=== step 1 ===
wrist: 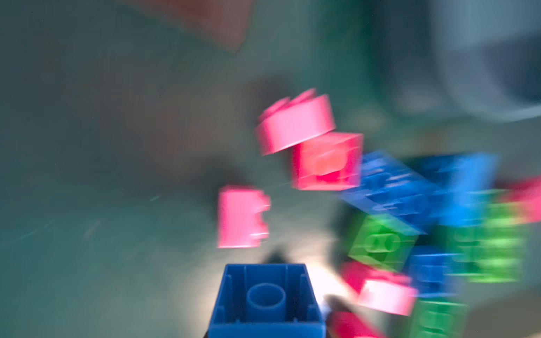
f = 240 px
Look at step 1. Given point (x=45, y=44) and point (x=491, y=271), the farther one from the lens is point (x=491, y=271).
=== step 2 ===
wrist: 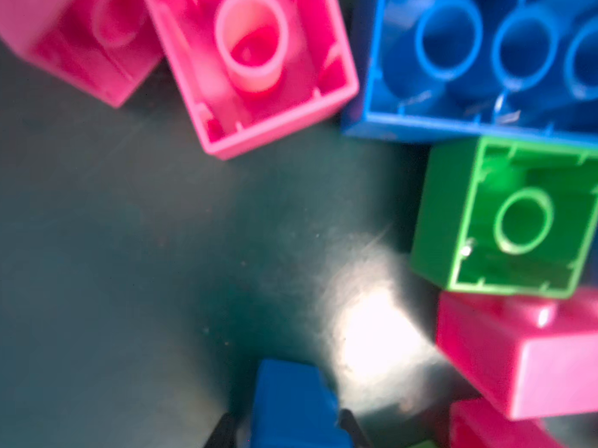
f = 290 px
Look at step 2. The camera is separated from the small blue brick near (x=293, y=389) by 77 millimetres.
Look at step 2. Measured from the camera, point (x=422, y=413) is 101 millimetres away.
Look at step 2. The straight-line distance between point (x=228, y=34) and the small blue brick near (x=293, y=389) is 83 millimetres.
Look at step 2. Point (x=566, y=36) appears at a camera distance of 68 millimetres.
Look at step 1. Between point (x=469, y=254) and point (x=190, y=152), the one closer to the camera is point (x=190, y=152).
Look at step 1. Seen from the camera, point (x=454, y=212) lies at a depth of 172 millimetres.
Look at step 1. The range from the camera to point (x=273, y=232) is 173 millimetres.
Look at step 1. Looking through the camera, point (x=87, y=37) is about 141 millimetres away.
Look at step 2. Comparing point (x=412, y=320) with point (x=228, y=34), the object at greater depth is point (x=412, y=320).
